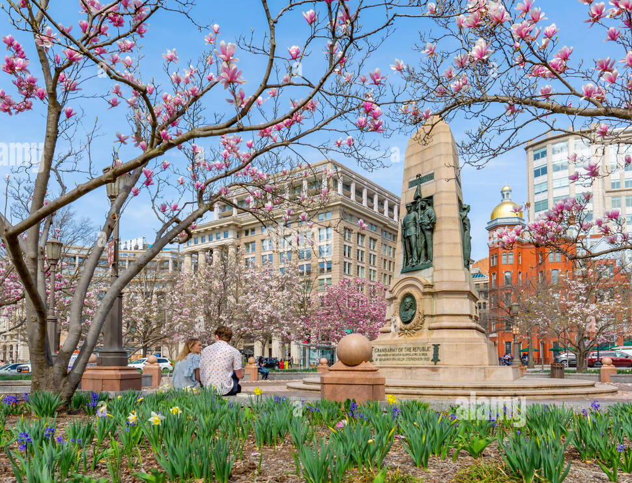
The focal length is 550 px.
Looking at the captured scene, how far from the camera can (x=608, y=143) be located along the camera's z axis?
6658mm

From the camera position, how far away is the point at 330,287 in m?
55.8

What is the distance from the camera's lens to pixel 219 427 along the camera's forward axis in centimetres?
520

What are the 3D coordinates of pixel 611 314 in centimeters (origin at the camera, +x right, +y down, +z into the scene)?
(1951, 486, 3672)

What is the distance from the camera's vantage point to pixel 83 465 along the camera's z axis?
169 inches

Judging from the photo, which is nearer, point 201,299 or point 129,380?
point 129,380

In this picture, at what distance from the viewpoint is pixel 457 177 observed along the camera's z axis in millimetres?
16962

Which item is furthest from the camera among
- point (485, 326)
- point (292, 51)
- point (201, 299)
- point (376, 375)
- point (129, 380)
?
point (485, 326)

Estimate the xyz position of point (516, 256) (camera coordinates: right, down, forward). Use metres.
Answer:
(28.13, 2.18, 78.13)

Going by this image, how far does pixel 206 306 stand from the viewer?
41729 mm

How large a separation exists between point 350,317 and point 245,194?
3986 centimetres

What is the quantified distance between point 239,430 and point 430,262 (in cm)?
1266

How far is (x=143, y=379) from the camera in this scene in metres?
22.0

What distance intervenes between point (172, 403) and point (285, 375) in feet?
87.9

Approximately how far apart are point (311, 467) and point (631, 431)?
2945 millimetres

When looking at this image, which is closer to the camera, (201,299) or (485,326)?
(201,299)

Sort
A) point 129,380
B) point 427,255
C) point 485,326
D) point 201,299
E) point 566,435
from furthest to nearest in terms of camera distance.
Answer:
1. point 485,326
2. point 201,299
3. point 427,255
4. point 129,380
5. point 566,435

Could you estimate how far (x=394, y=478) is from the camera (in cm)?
398

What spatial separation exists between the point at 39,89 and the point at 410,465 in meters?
7.69

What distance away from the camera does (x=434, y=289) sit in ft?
55.1

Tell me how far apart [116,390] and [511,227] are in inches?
380

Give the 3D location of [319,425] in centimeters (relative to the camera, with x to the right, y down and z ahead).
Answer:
(4, 228, 669)
